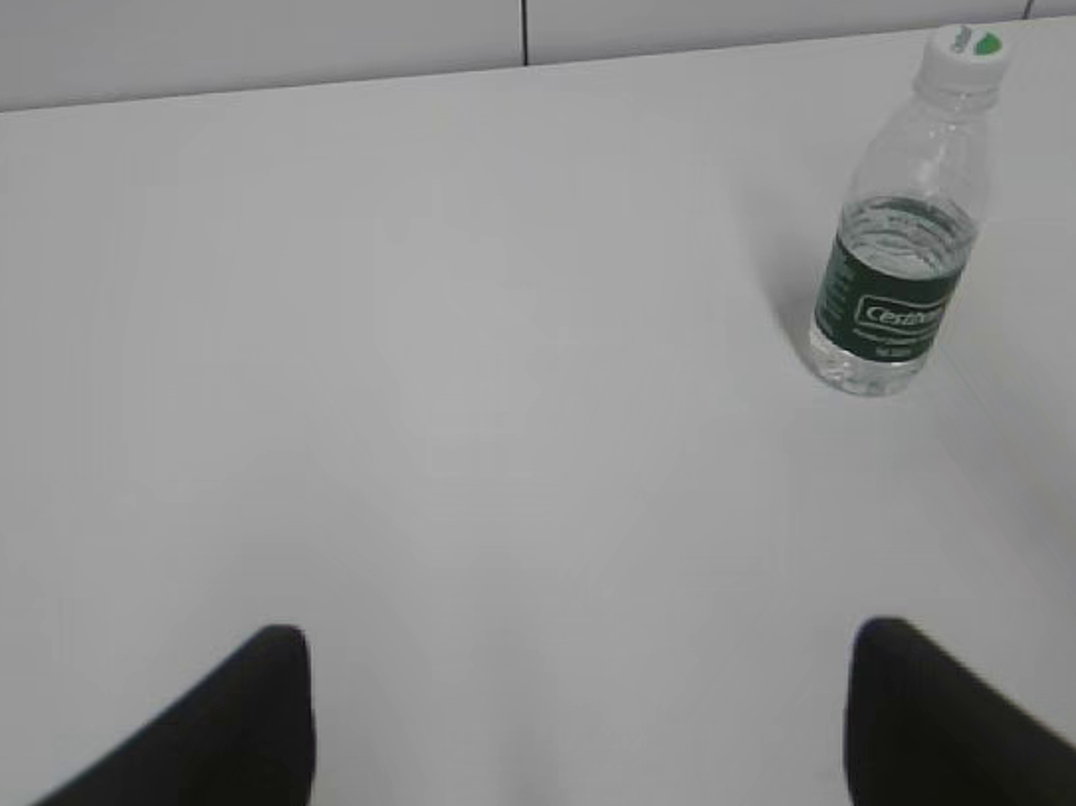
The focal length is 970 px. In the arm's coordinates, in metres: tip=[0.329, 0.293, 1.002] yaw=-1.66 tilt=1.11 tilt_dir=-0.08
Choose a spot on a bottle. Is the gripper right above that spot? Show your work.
Bottle: pixel (902, 230)
Spot straight below the gripper: below the picture
Error right in the picture ≈ 0.139 m
Error up in the picture ≈ 0.288 m
Picture right, in the arm's axes = (cos(yaw), sin(yaw)) = (cos(-1.66), sin(-1.66)) = (-0.089, -0.996)
Picture up, in the arm's axes = (-sin(yaw), cos(yaw)) = (0.996, -0.089)
Move = error right × picture right + error up × picture up = 0.139 × (-0.089, -0.996) + 0.288 × (0.996, -0.089) = (0.274, -0.164) m
Goal = tip + move = (0.329, 0.293) + (0.274, -0.164) = (0.603, 0.129) m
Length of the move = √(0.274² + (-0.164)²) = 0.319 m
Lined up (within 0.02 m)? 0.319 ≥ 0.02, so no
